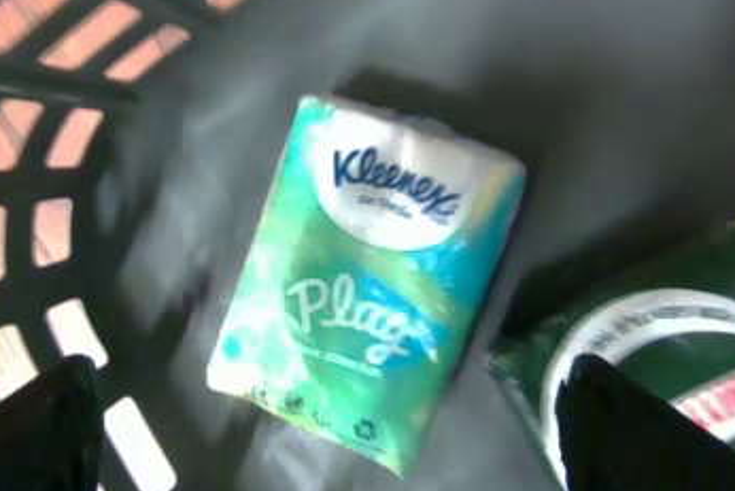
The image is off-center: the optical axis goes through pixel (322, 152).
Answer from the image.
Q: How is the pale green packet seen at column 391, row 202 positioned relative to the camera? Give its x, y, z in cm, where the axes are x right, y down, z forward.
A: (1.5, 1.1, 15.3)
